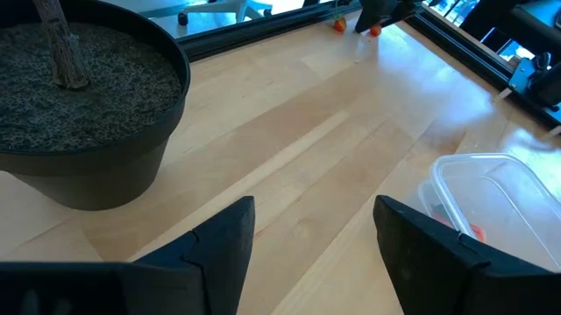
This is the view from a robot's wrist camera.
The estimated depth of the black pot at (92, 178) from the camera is 15.4 centimeters.
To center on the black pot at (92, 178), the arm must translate left.
